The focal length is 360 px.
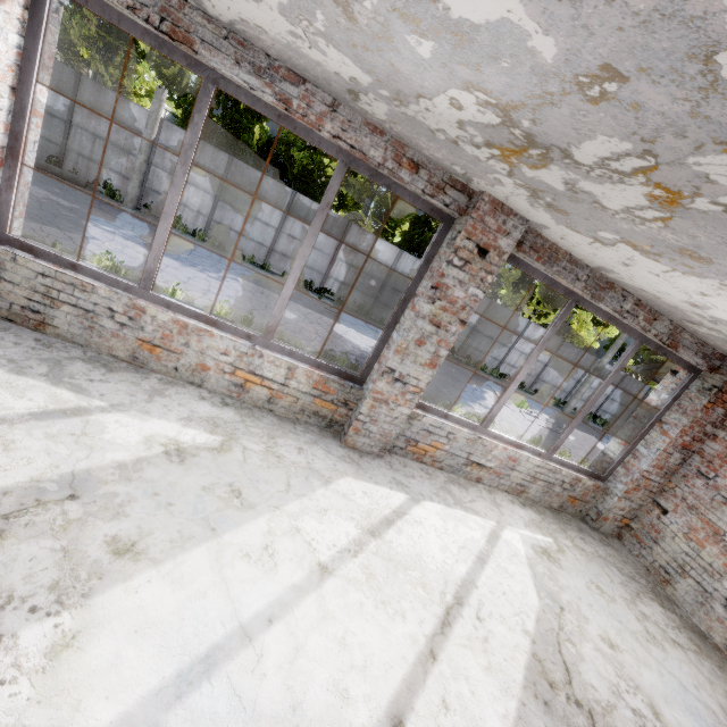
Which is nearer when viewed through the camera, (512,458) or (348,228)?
(512,458)

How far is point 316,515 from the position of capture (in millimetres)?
3264

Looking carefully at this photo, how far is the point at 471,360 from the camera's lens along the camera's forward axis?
70.7ft

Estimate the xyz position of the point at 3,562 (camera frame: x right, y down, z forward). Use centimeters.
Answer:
(-188, 104, 191)

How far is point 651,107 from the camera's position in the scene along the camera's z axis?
1372 mm

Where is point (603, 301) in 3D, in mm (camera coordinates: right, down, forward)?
(2943, -758, 4453)

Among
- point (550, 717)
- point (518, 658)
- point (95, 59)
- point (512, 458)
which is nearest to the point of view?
point (550, 717)

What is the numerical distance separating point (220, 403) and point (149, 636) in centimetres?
239

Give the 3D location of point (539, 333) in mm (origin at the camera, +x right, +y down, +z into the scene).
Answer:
(10380, -1780, 21500)

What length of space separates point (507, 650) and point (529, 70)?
3.88 metres

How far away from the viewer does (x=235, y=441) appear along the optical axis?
3.62 m

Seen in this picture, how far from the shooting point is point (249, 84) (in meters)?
3.09

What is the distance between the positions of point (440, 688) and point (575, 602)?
240 centimetres

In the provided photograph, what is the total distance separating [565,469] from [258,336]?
4904 millimetres

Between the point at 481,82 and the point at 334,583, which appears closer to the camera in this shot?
the point at 481,82

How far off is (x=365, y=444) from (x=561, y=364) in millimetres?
21906

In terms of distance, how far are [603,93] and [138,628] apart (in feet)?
10.9

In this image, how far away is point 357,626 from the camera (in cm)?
253

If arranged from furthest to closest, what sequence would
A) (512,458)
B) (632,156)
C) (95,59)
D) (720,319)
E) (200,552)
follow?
1. (95,59)
2. (512,458)
3. (720,319)
4. (200,552)
5. (632,156)

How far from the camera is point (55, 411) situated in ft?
9.49

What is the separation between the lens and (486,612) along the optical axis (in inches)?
126

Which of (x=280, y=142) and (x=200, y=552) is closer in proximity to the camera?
(x=200, y=552)

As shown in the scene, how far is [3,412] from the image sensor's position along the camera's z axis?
267cm
